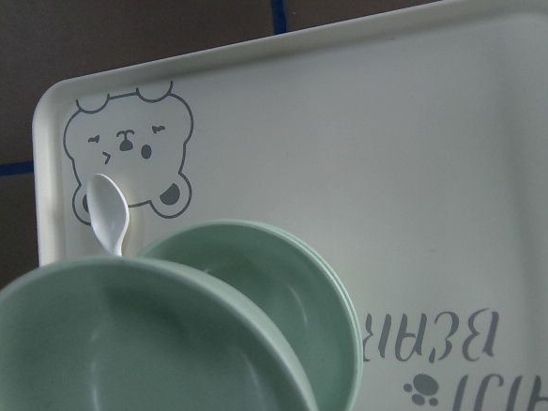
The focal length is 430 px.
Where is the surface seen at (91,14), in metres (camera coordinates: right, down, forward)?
(-0.142, -0.149, 0.341)

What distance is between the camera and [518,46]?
25.0cm

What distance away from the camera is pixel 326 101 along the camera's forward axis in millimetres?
282

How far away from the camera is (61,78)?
34.8 cm

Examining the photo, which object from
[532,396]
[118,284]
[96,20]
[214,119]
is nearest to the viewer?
[118,284]

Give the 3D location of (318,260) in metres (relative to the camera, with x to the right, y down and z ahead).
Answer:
(0.028, 0.035, 0.276)

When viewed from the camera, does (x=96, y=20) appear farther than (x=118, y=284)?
Yes

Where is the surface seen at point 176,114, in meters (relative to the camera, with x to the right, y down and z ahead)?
(-0.070, -0.066, 0.313)

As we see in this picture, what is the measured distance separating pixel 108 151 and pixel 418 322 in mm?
249

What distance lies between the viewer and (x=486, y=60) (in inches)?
10.02

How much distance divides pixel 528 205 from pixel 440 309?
78 millimetres

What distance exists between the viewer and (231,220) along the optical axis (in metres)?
0.29

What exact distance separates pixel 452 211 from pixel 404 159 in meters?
0.04

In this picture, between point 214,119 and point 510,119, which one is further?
point 214,119

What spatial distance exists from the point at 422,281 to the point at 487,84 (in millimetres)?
122

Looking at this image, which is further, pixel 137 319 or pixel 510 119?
pixel 510 119

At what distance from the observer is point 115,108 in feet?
1.08

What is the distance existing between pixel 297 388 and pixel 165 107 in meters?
0.22

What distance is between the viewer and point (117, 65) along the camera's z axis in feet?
1.09

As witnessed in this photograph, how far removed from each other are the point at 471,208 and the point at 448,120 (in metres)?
0.06

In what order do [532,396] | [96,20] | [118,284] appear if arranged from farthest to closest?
[96,20] → [532,396] → [118,284]

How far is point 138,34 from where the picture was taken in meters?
0.33

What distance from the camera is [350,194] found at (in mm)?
275
